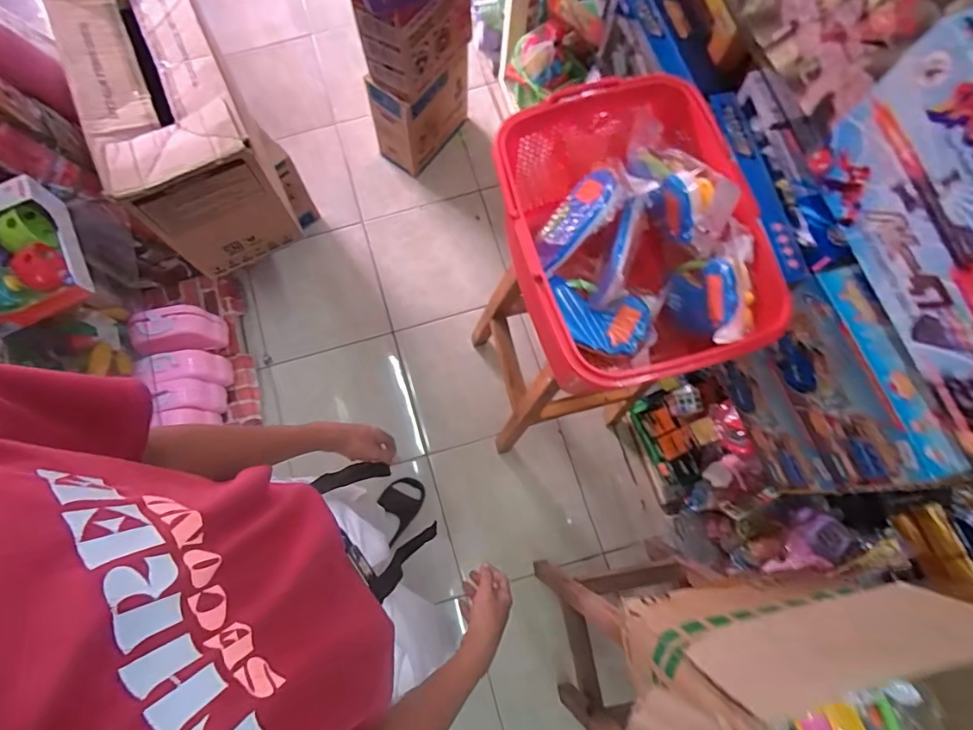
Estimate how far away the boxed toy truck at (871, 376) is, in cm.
65.1
